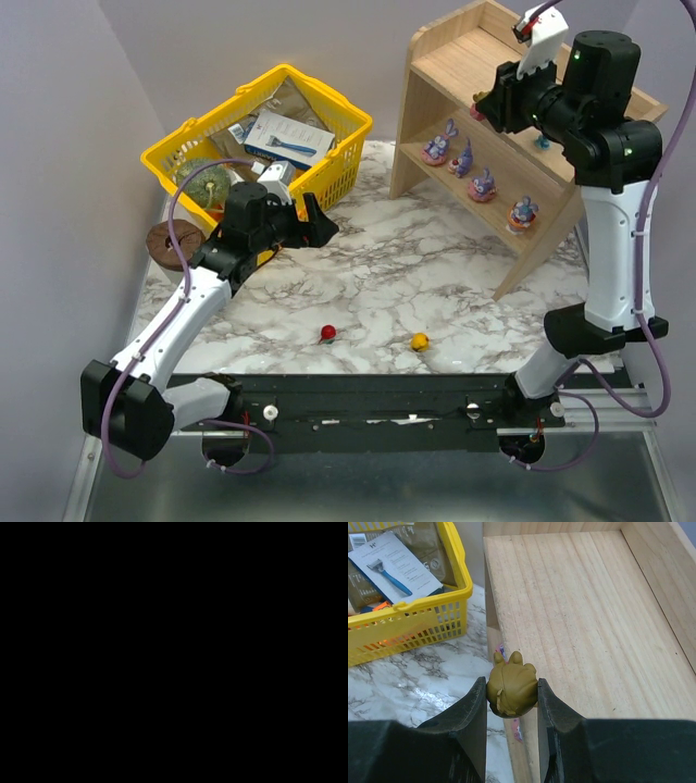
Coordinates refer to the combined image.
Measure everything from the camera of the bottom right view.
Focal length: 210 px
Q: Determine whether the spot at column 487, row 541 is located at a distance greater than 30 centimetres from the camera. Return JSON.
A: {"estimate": false}
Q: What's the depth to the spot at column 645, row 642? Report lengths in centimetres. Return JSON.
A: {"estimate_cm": 22.2}
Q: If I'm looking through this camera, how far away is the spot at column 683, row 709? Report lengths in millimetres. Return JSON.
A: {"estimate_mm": 199}
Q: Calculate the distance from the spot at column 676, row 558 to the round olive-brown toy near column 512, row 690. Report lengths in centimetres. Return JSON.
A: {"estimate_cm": 22.5}
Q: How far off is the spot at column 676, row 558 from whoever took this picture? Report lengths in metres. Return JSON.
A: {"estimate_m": 0.219}
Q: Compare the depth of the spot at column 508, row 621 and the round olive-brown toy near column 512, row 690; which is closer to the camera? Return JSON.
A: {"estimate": "round olive-brown toy near column 512, row 690"}
